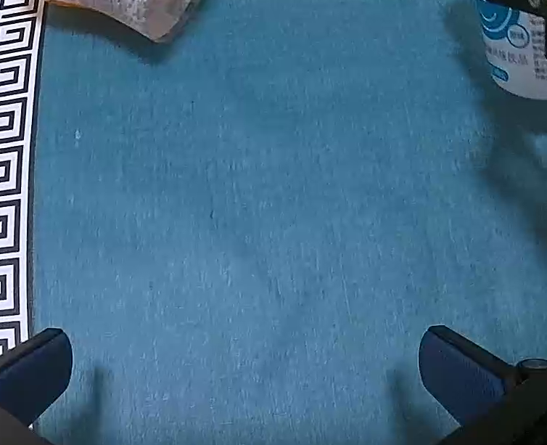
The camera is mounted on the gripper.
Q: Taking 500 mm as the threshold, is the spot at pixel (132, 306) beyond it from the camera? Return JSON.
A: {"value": false}
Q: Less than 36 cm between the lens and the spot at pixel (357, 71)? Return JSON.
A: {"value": true}
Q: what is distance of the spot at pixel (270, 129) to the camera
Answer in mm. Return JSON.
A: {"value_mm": 226}
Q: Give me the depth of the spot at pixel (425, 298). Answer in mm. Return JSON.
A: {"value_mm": 207}
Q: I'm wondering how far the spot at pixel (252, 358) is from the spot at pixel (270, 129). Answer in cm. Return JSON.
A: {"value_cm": 9.5}
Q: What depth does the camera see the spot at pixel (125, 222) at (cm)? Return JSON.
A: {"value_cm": 20.5}
